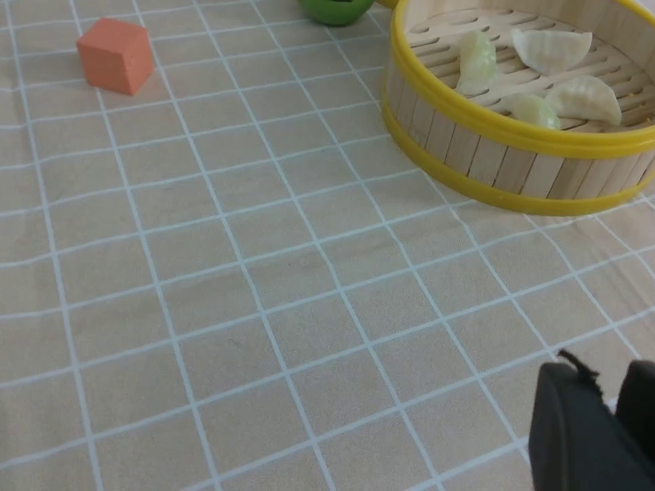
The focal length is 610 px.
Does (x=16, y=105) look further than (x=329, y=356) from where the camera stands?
Yes

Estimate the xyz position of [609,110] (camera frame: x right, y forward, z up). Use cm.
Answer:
(19.8, 42.5, 9.5)

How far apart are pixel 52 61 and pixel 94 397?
28.2 centimetres

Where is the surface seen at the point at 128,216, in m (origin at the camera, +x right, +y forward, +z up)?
(-0.120, 0.382, 0.018)

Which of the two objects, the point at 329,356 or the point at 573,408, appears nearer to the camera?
the point at 573,408

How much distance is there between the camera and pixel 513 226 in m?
0.401

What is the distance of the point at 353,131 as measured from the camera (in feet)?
1.477

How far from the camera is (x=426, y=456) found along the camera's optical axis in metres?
0.299

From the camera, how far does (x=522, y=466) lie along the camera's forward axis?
0.979ft

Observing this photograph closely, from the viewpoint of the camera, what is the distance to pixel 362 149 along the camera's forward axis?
1.436ft

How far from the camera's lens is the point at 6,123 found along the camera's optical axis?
425mm

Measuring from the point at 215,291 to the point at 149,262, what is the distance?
1.71 inches

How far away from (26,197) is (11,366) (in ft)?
0.386

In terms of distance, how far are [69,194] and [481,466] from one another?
28.7cm

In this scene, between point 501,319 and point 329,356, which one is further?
point 501,319

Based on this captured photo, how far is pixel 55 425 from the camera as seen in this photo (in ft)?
0.974

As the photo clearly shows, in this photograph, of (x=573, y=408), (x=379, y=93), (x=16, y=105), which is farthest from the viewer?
(x=379, y=93)

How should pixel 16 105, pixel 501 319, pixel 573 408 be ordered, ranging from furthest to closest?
1. pixel 16 105
2. pixel 501 319
3. pixel 573 408

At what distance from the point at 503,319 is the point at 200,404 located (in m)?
0.175

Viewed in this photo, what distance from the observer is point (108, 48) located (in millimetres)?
429

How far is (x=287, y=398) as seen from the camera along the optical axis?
0.313 m

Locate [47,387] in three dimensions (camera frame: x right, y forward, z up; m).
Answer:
(-0.136, 0.308, -0.069)
